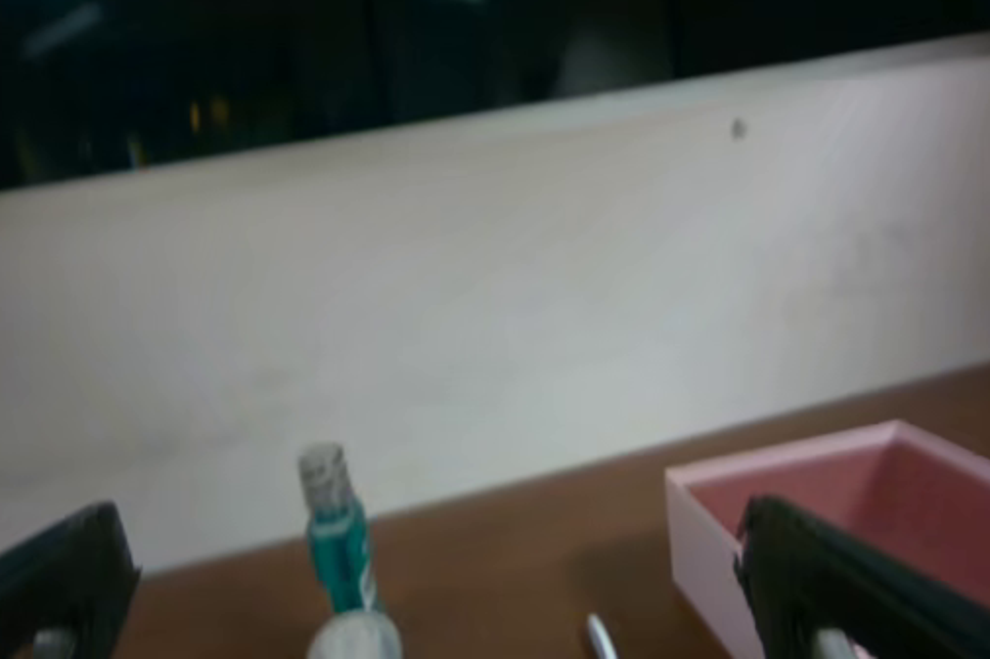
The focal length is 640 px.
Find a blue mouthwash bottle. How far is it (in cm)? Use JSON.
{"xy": [337, 534], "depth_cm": 38.6}
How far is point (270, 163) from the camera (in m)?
0.584
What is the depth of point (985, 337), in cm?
76.9
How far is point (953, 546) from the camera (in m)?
0.436
